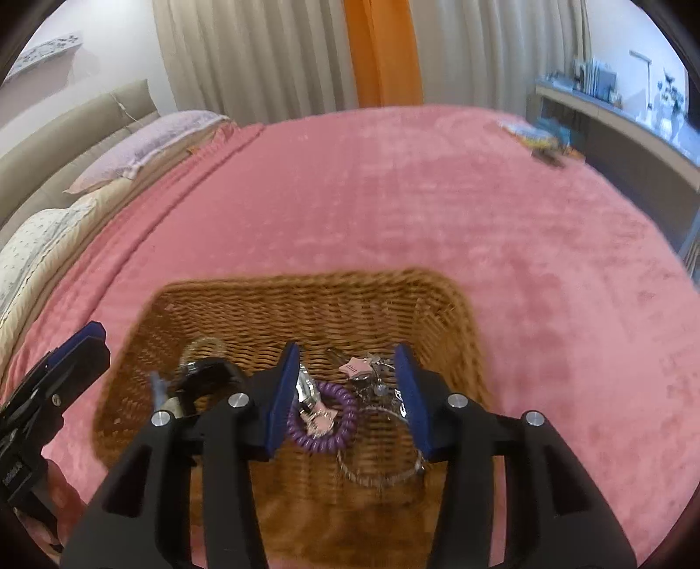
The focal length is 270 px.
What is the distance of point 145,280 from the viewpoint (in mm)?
352

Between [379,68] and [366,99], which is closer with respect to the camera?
[379,68]

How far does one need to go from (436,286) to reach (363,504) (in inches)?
6.13

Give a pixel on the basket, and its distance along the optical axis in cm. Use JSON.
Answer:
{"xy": [306, 280], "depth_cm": 20.0}

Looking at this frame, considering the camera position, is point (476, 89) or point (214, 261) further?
point (476, 89)

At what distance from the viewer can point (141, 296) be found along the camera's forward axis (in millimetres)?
324

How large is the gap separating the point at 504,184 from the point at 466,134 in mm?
330

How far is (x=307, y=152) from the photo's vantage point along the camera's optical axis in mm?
630

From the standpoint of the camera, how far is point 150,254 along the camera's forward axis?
412mm

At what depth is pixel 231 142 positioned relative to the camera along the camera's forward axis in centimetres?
91.0

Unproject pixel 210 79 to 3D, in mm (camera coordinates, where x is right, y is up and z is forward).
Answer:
(-1009, 1502, 1341)

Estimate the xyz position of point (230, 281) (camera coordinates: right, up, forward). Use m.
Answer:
(-0.101, 0.003, 0.215)

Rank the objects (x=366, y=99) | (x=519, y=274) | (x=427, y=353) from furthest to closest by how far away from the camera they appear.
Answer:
(x=366, y=99), (x=519, y=274), (x=427, y=353)

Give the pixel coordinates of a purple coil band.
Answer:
[322, 423]

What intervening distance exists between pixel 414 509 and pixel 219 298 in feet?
0.735

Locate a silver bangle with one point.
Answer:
(381, 471)

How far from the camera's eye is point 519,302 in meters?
0.222

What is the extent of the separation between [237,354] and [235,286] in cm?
6.4

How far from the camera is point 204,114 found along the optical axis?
0.958 meters

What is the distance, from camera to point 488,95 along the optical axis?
1.284m

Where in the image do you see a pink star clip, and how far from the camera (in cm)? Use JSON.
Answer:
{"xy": [357, 367], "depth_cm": 18.2}
